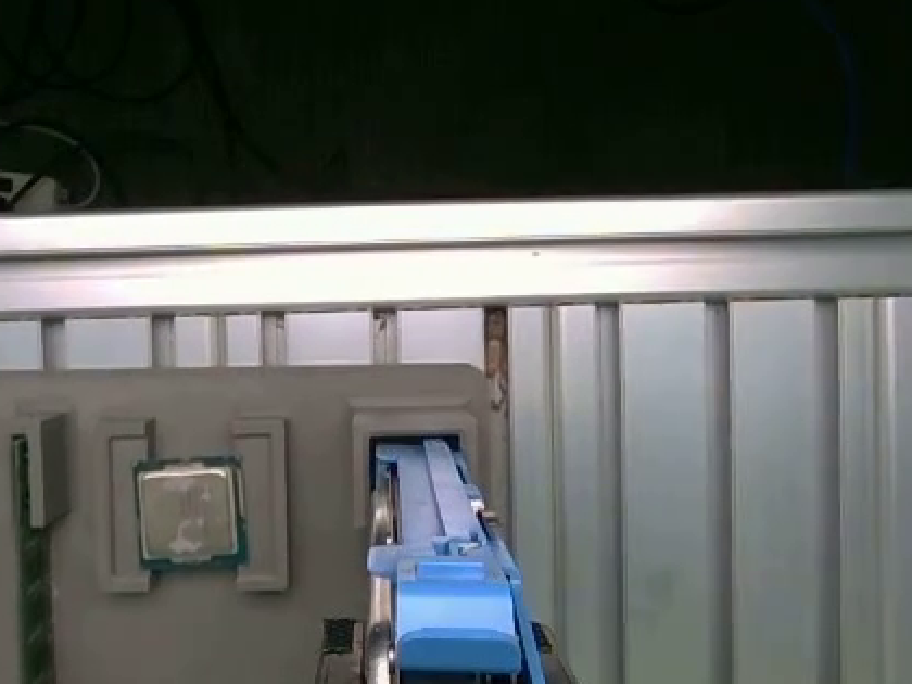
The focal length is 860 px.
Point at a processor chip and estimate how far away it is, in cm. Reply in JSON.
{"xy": [187, 515], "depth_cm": 29.0}
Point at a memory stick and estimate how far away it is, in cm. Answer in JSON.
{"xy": [35, 593], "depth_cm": 28.7}
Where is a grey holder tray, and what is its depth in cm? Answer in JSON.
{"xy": [255, 626], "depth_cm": 30.3}
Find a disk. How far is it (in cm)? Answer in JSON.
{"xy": [435, 520], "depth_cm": 18.1}
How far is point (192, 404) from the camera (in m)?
0.300
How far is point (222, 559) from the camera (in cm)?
29.1
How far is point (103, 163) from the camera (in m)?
1.136
